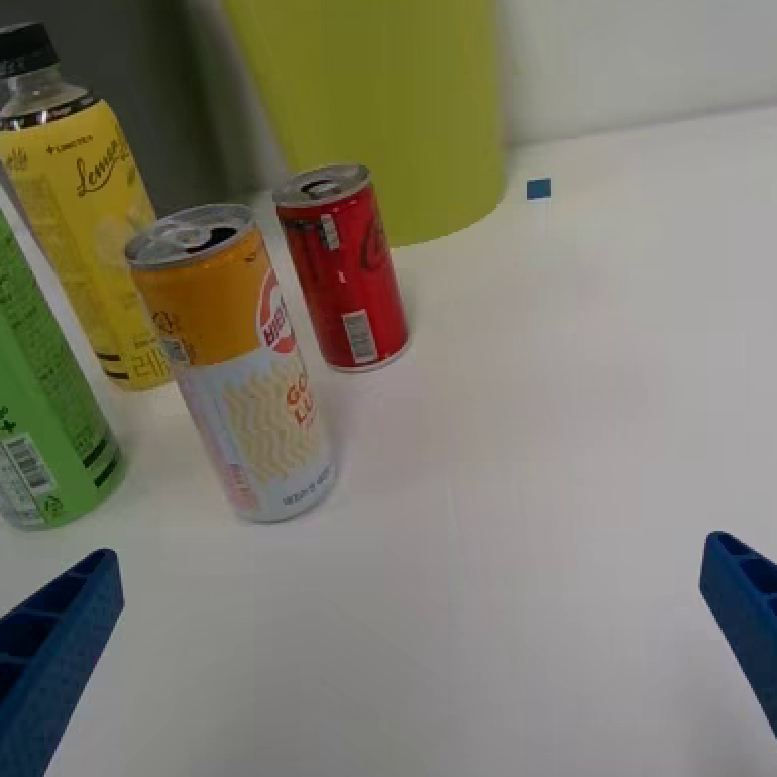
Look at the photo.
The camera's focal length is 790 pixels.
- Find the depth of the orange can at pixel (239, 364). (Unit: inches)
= 12.2
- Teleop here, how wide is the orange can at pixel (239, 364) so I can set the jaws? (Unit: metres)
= 0.051
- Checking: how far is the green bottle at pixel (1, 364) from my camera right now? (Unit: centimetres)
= 33.8
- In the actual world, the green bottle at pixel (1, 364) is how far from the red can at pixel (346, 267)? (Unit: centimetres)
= 16.6
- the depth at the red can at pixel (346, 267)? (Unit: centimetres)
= 40.9
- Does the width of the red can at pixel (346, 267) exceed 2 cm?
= yes
